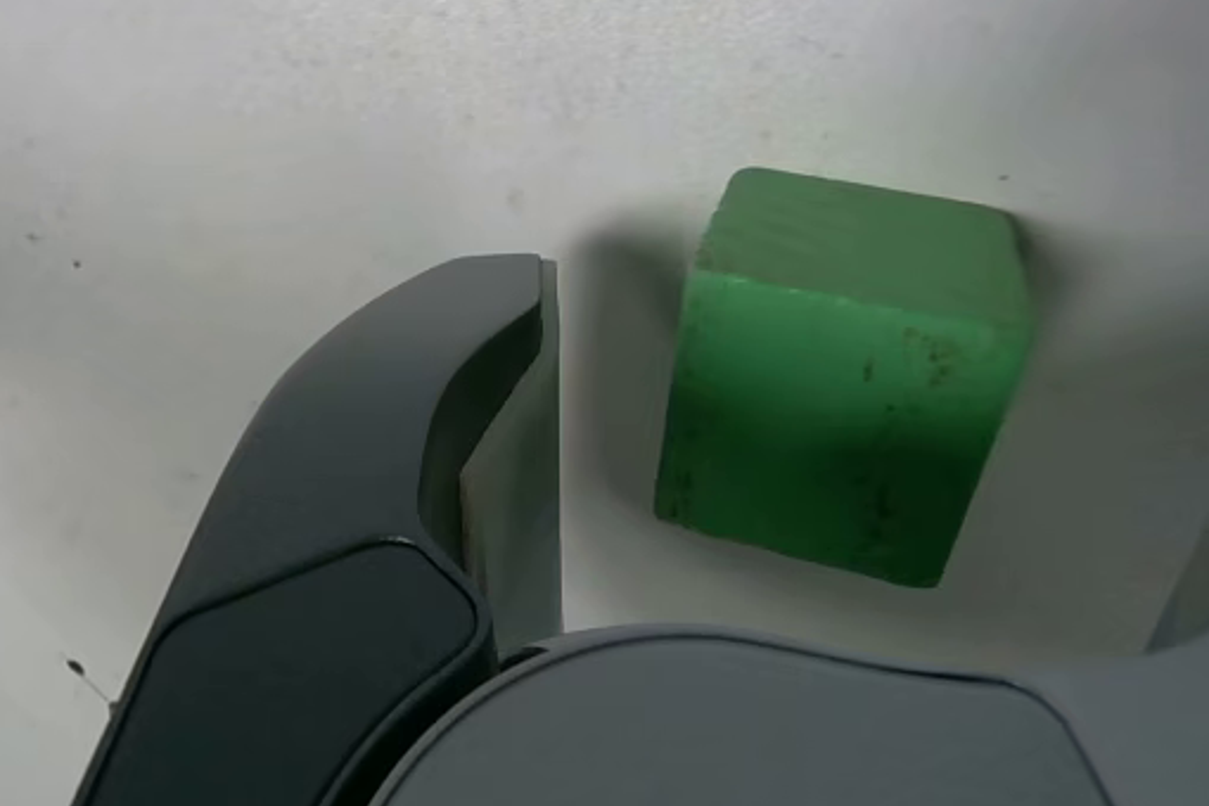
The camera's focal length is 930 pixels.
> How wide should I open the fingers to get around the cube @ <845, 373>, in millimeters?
36 millimeters wide.
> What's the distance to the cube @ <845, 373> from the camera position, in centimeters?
10 centimeters or so.
